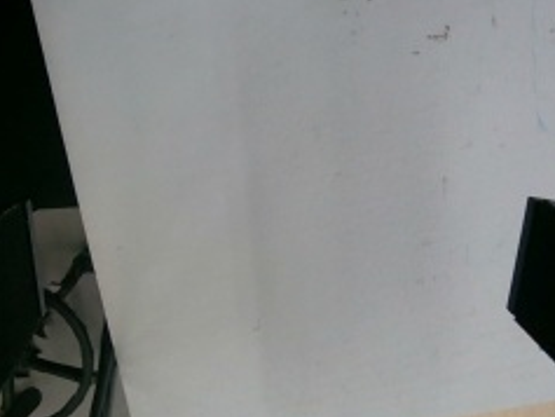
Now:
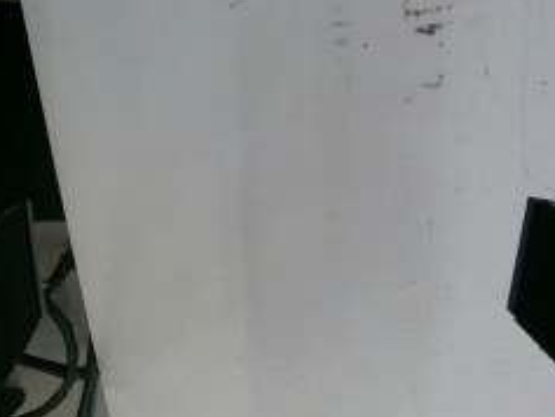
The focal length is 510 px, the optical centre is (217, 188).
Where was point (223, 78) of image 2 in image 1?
[227, 37]
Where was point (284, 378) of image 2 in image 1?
[302, 347]
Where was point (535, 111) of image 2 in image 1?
[546, 59]
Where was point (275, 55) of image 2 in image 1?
[278, 11]
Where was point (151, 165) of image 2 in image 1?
[158, 129]
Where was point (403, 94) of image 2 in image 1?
[410, 47]
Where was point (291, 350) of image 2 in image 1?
[308, 317]
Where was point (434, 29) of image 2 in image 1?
out of view
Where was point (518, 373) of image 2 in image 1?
hidden
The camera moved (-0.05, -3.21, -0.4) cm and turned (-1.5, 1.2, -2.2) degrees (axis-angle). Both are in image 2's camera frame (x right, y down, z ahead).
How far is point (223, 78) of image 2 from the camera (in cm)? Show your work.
In image 1: (227, 37)
Lens distortion: small
Corrected for the turn = (227, 37) rotated by (1.5, -1.2, 2.2) degrees = (222, 23)
Disparity in y = 23 - 78 = -55 px
Pixels from centre = 23 - 188 = -165 px
Depth = (focal length × move down - pixels from centre × move ahead) / disparity = (510 × (-3.21) - (-165) × (-0.4)) / (-55) = (-1637.1 - 66) / (-55) = -1703.1 / (-55) = 31.0 cm
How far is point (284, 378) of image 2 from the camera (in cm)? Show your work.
In image 1: (302, 347)
Lens distortion: small
Corrected for the turn = (302, 347) rotated by (1.5, -1.2, 2.2) degrees = (285, 335)
Disparity in y = 335 - 378 = -43 px
Pixels from centre = 335 - 188 = 147 px
Depth = (focal length × move down - pixels from centre × move ahead) / disparity = (510 × (-3.21) - 147 × (-0.4)) / (-43) = (-1637.1 - (-58.8)) / (-43) = -1578.3 / (-43) = 36.7 cm
